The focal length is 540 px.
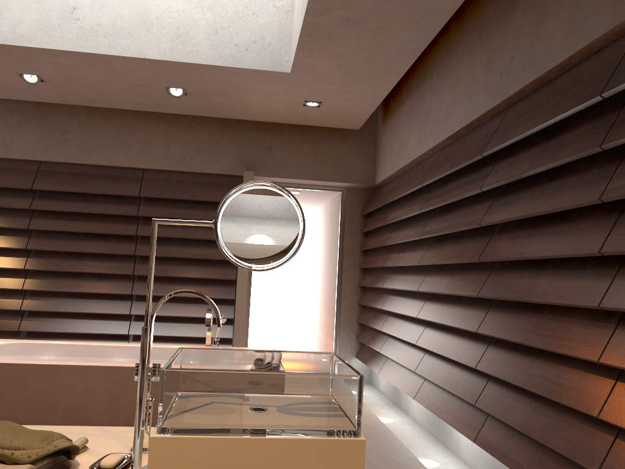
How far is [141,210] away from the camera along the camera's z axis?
5.25 m

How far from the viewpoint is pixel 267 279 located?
18.7 feet

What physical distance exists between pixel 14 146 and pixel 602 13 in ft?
16.5

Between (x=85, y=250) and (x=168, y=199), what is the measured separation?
91cm

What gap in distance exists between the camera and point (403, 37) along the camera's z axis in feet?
10.9

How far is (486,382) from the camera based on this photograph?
9.33 feet

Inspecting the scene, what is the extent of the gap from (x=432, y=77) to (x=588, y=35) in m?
1.91

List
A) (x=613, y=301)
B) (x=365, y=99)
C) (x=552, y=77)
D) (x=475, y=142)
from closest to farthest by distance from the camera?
(x=613, y=301) < (x=552, y=77) < (x=475, y=142) < (x=365, y=99)

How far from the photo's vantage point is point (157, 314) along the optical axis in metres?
5.17

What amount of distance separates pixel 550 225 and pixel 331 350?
368 centimetres

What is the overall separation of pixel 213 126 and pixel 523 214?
3720mm

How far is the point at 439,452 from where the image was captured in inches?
138

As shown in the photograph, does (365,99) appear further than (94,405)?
Yes

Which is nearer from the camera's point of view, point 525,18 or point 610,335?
point 610,335

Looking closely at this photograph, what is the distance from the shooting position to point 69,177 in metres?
5.23

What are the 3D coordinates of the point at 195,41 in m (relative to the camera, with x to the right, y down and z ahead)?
(-0.85, -1.39, 3.90)

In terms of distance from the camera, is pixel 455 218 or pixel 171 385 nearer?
pixel 171 385

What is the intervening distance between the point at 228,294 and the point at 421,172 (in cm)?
227

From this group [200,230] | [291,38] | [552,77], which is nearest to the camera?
[552,77]

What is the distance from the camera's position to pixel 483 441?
8.95ft

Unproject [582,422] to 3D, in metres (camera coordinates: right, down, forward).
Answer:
(1.02, 0.71, 2.05)

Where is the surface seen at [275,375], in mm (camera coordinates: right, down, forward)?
(-74, 283, 1087)

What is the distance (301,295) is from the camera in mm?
5728
